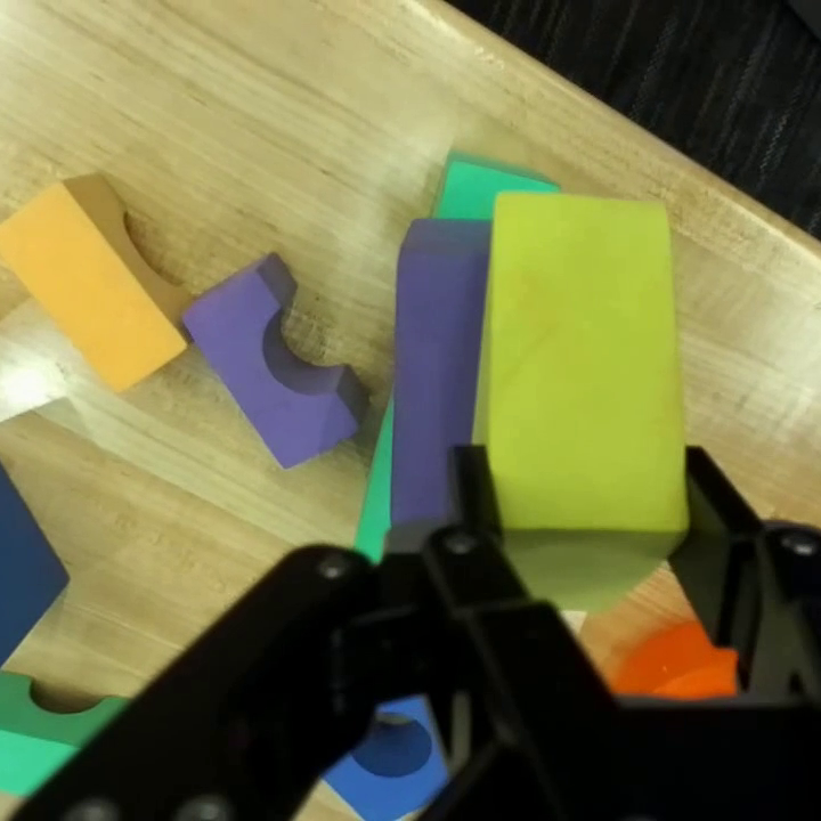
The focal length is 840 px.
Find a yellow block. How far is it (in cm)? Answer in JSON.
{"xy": [587, 352], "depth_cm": 16.3}
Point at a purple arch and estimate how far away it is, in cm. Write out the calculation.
Location: (269, 365)
Opposite edges: (224, 282), (332, 448)
Size in the image = √((332 − 224)² + (448 − 282)²) = 198 px
True size ≈ 7.7 cm
Depth = focal length × true size ÷ size in the image = 840 × 7.7 ÷ 198 = 32.7 cm
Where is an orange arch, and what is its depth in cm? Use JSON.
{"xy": [94, 286], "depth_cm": 31.7}
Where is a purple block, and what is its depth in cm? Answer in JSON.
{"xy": [431, 375], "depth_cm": 20.4}
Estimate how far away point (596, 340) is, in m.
0.164
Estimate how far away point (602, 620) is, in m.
0.406
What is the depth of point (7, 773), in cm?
40.2
